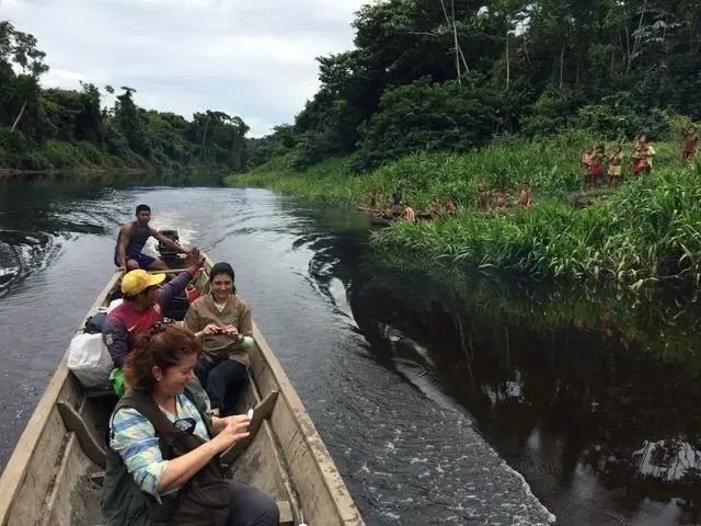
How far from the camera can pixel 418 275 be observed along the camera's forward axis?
12.6m

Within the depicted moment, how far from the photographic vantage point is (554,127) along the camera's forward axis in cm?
2417

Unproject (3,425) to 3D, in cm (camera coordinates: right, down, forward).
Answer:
(-323, 152, 561)

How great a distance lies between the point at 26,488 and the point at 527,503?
341cm

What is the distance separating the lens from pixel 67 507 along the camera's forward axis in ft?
11.6

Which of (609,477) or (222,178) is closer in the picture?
(609,477)

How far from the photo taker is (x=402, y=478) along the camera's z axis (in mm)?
4895

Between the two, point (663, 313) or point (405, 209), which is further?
point (405, 209)

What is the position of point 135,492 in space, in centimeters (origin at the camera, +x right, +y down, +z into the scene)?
(-87, 93, 245)

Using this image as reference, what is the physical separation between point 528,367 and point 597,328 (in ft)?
6.99

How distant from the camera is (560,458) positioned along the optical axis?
5.18m

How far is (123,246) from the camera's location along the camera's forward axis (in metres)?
8.91

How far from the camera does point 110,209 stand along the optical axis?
25.0m

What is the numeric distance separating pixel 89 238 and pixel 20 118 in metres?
38.0

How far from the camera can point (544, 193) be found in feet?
55.7

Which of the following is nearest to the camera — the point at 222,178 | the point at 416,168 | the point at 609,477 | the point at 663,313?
the point at 609,477

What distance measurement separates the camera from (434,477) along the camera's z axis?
4.92m

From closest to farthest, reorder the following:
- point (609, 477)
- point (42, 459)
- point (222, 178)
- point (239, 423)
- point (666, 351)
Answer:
point (239, 423) < point (42, 459) < point (609, 477) < point (666, 351) < point (222, 178)

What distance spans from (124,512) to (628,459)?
4.31 meters

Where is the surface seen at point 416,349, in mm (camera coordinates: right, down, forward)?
(890, 1155, 8094)

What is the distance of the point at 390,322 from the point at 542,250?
3893 mm

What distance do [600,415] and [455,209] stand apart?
1108cm

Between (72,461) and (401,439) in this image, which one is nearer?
(72,461)
